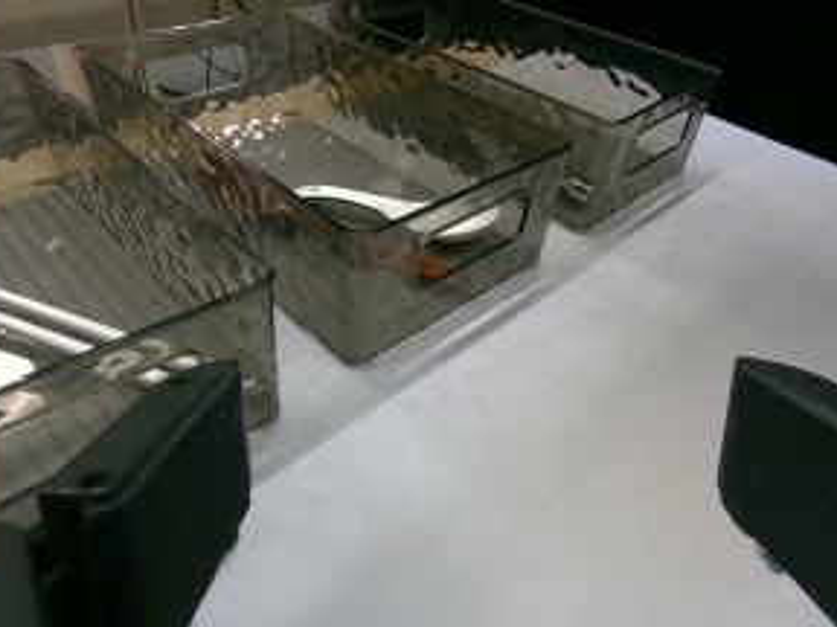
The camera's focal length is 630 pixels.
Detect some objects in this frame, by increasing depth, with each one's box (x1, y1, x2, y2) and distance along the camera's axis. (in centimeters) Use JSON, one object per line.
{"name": "clear gray plastic bin", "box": [328, 0, 721, 229], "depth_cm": 37.2}
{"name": "white spoon", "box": [294, 186, 500, 241], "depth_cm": 38.4}
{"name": "clear gray plastic bin", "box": [78, 12, 570, 363], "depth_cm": 41.7}

